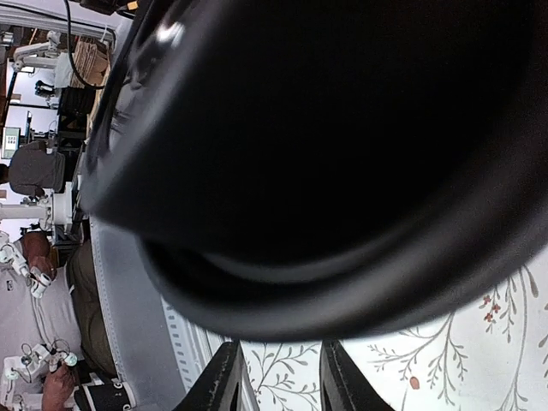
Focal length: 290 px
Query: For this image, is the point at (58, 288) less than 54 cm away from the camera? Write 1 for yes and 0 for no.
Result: 0
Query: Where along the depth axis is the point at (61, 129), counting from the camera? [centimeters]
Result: 269.7
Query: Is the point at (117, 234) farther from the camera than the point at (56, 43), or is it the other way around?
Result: point at (56, 43)
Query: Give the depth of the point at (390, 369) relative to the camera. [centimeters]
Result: 13.2
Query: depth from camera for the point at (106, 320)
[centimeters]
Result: 57.1
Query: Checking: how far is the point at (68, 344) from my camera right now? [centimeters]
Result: 72.5
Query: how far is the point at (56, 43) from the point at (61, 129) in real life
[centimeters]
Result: 249.5
